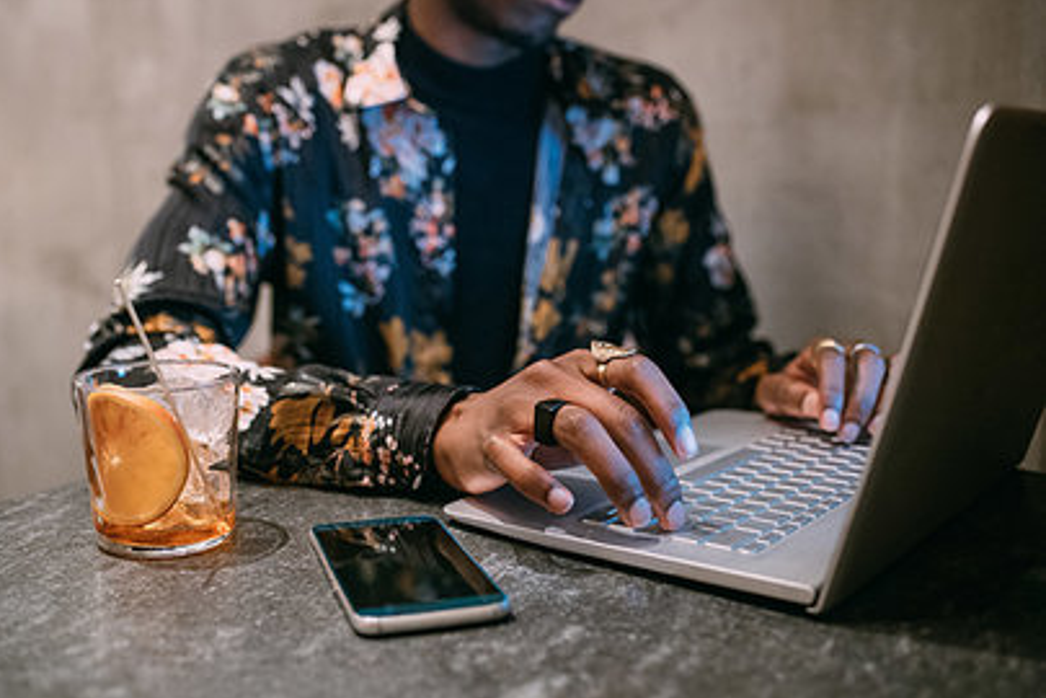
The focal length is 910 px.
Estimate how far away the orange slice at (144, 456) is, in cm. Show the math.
Opposite edges: (135, 391), (135, 527)
Physical size parallel to the image plane ≈ 9.4 cm
Apparent size = 527 − 391 = 136 px
Distance = focal length × physical size ÷ apparent size = 910 × 9.4 ÷ 136 = 62.9 cm
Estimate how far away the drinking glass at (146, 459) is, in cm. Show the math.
Opposite edges: (157, 361), (155, 558)
Physical size parallel to the image plane ≈ 13.9 cm
Apparent size = √((157 − 155)² + (558 − 361)²) = 197 px
Distance = focal length × physical size ÷ apparent size = 910 × 13.9 ÷ 197 = 64.2 cm
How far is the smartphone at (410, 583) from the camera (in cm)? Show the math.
Opposite edges: (311, 529), (511, 611)
Physical size parallel to the image plane ≈ 13.2 cm
Apparent size = √((511 − 311)² + (611 − 529)²) = 216 px
Distance = focal length × physical size ÷ apparent size = 910 × 13.2 ÷ 216 = 55.6 cm
